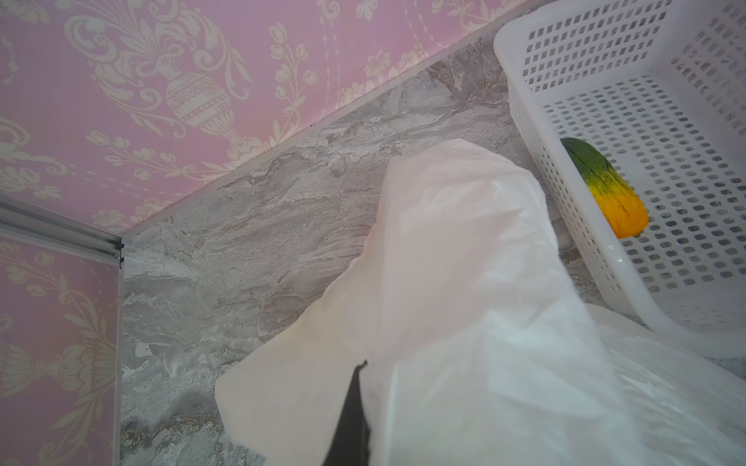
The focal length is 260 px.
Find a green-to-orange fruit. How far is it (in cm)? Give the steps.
Location: (605, 193)
Endpoints: (582, 140), (638, 234)
Size in pixels = √((638 − 582)² + (234 − 140)²) = 109 px
Physical size ≈ 11.1 cm
Depth = focal length × physical size / size in pixels = 260 × 11.1 / 109 = 26.5 cm
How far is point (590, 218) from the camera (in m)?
0.216
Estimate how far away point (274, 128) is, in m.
0.477
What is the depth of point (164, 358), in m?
0.375
